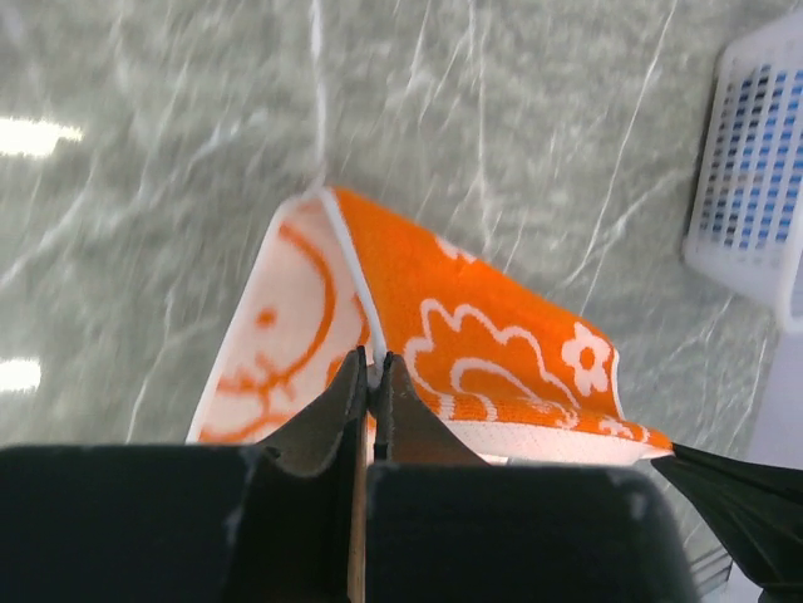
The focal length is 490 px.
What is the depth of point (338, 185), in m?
0.273
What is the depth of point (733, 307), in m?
0.536
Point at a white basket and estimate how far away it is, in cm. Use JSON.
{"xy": [743, 244], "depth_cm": 39.1}
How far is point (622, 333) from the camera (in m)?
0.442
